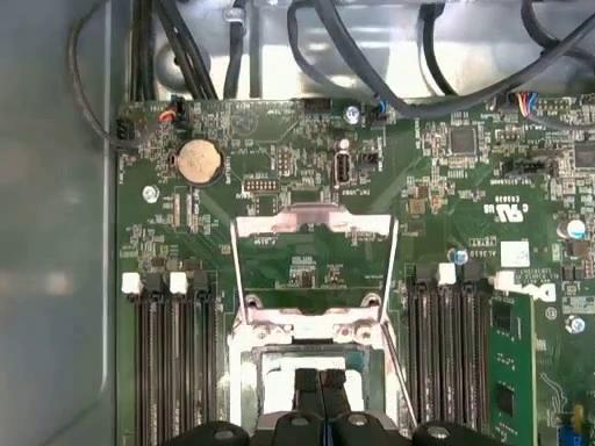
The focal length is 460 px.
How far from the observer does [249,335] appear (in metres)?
0.209

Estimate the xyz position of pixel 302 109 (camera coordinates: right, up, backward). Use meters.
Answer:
(0.002, 0.053, -0.216)

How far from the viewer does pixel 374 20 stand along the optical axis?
23.1 cm

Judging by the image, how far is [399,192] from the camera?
0.705ft

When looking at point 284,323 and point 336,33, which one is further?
point 284,323

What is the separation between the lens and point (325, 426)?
0.118 m

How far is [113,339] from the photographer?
0.212 m

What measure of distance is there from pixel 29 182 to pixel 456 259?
0.171 metres

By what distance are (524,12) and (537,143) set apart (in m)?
0.060

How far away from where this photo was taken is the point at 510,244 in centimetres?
21.3

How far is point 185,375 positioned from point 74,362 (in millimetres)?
49

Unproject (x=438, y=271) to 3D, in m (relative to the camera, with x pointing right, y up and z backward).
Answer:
(0.060, -0.020, -0.197)

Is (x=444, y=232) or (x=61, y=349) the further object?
(x=444, y=232)

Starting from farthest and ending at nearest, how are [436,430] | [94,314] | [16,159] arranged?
[94,314] → [16,159] → [436,430]

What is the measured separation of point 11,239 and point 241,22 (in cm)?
15.2

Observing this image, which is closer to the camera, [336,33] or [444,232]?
[336,33]

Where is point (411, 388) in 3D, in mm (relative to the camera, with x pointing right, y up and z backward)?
(52, -75, -210)

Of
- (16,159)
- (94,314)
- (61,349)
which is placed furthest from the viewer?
(94,314)

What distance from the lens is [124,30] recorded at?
226 mm

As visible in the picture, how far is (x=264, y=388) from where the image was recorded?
206mm

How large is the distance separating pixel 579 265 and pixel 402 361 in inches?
3.68

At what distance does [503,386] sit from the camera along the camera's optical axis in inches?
7.66

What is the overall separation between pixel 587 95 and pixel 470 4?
0.240 ft
